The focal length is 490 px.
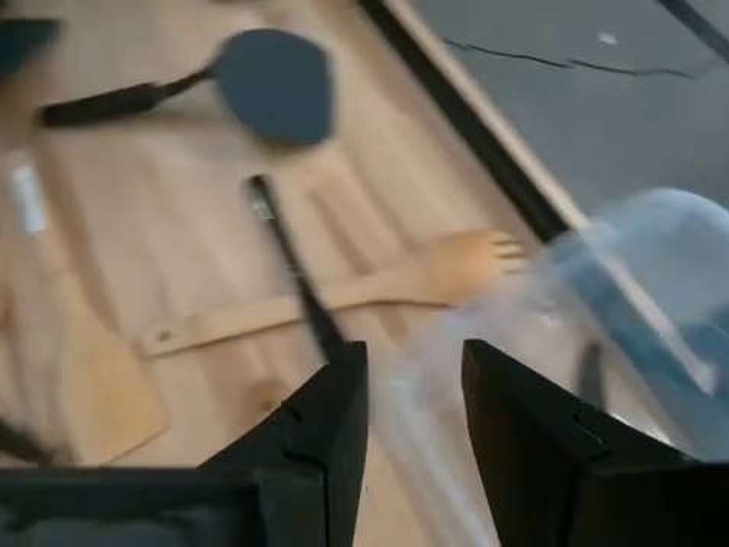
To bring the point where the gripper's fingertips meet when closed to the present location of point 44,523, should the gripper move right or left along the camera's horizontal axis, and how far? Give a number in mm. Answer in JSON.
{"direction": "left", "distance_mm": 36}

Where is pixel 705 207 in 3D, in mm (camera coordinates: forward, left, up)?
(227, -161, 31)

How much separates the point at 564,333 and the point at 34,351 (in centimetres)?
40.3

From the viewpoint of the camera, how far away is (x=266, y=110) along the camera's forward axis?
43.0 centimetres

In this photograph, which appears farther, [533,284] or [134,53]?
[134,53]

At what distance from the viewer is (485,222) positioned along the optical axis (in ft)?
1.309

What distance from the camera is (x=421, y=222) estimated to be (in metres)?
0.404

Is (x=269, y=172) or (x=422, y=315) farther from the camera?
(x=269, y=172)

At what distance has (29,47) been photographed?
19.98 inches

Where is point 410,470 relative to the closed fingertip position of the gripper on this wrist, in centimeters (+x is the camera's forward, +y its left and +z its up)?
(22.1, -1.8, -11.4)

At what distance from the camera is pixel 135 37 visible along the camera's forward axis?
0.514m

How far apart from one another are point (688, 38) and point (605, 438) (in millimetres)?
2005

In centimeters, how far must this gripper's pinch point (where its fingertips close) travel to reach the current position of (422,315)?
26.5

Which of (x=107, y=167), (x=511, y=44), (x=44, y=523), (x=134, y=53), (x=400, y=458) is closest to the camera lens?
(x=44, y=523)

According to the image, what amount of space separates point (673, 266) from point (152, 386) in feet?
1.148

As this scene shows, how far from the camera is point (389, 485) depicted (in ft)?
1.072

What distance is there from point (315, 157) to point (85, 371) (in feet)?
0.824

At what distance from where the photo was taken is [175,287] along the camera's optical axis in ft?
1.299

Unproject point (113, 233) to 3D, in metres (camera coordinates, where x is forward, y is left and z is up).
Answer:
(0.421, 0.214, 0.034)

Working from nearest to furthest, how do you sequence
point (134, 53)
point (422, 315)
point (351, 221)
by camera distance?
point (422, 315) < point (351, 221) < point (134, 53)

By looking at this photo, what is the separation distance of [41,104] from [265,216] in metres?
0.270

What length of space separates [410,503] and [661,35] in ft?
6.074

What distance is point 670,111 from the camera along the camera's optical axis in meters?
1.461

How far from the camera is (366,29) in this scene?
49.4 centimetres

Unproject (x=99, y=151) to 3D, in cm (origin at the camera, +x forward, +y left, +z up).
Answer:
(45.7, 24.5, 11.3)

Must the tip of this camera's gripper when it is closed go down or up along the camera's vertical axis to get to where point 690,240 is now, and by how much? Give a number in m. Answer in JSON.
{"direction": "up", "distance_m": 0.035}
